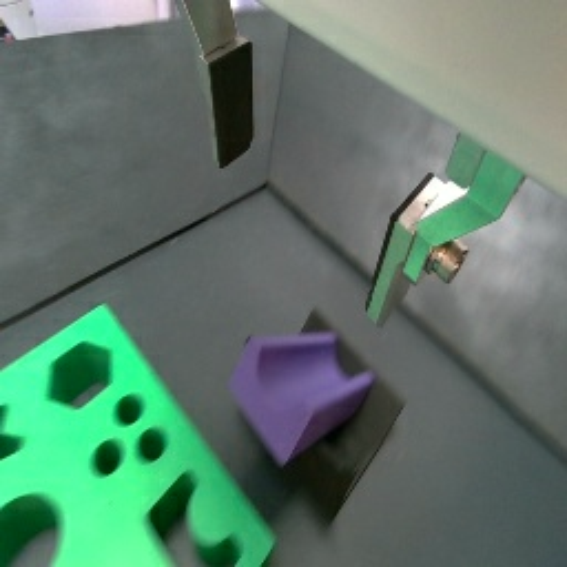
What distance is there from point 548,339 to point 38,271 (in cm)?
56.5

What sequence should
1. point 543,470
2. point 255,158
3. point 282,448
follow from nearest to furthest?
1. point 282,448
2. point 543,470
3. point 255,158

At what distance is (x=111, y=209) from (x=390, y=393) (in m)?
0.36

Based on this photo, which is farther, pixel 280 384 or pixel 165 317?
pixel 165 317

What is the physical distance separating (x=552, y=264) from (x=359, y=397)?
26.0cm

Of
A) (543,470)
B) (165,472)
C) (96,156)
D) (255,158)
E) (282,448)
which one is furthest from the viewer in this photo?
(255,158)

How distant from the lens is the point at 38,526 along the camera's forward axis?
26.0cm

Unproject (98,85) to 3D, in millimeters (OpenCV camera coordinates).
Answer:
(-217, -183, 418)

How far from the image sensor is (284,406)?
0.24m

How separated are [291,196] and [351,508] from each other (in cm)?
34.9

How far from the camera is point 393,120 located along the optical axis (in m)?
0.49

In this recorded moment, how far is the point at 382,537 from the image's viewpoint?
11.72 inches

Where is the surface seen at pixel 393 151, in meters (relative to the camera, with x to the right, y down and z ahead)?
(0.163, -0.141, 0.484)

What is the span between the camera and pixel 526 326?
390mm

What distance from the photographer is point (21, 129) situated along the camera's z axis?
37.2cm

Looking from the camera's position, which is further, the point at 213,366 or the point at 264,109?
the point at 264,109

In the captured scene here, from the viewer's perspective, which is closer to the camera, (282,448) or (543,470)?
(282,448)

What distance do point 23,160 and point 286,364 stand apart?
1.094ft

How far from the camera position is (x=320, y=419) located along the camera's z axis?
24.2 cm

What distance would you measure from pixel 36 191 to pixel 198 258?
18.8cm

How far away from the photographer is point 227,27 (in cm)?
14.2

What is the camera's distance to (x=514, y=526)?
1.042 feet

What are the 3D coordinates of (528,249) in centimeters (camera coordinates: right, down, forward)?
(29.3, -3.2, 40.0)
